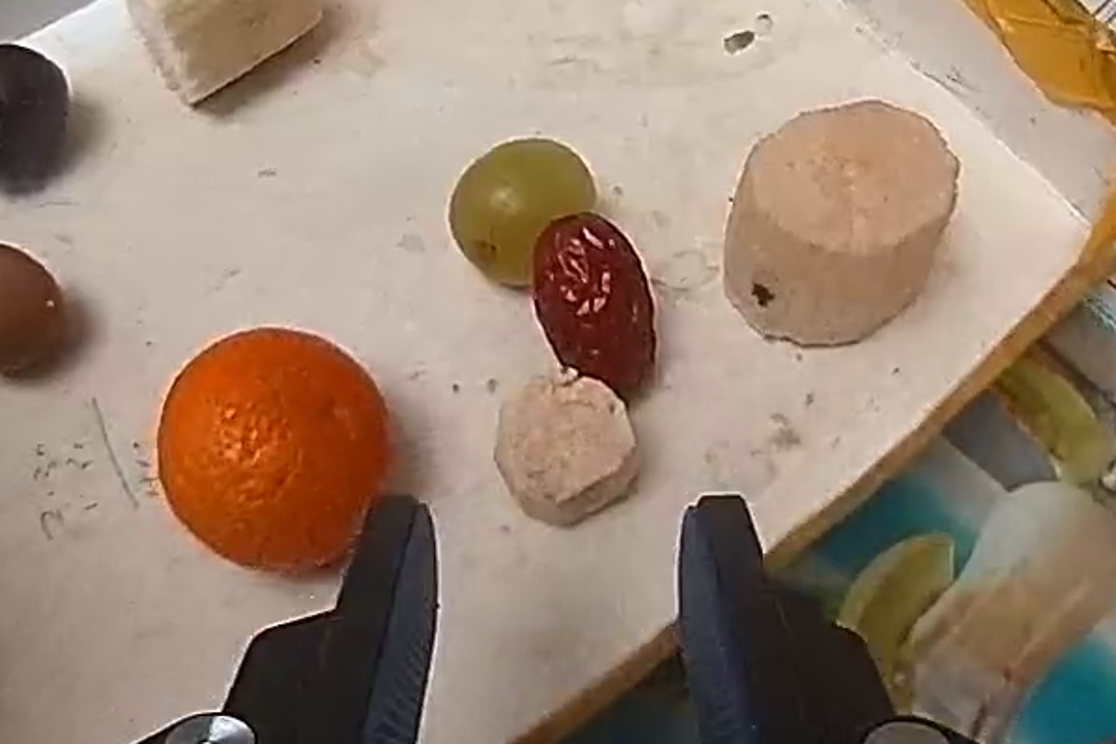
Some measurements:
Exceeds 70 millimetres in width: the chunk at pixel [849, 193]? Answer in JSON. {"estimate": false}
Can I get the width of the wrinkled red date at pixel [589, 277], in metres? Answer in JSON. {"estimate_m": 0.018}
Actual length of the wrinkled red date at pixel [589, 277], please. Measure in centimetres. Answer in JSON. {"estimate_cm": 2.7}
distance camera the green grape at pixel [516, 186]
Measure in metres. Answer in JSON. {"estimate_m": 0.191}
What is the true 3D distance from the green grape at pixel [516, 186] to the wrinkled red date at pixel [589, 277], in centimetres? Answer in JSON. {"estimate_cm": 2.3}
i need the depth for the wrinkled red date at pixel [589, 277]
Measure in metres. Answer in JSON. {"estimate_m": 0.177}
